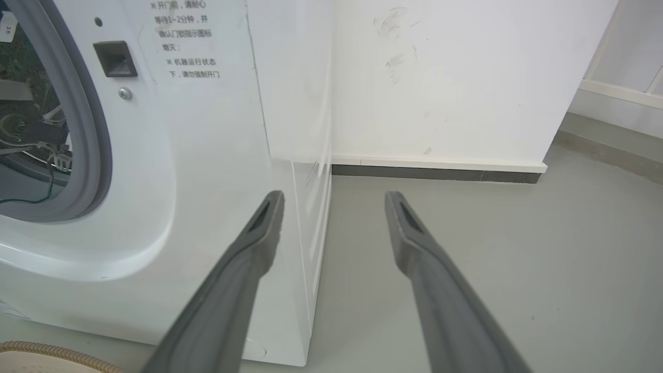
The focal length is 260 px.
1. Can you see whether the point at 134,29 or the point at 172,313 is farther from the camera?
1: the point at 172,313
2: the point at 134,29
1
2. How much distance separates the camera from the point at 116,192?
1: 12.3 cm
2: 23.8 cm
2
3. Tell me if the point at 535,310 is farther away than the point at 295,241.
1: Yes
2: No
1
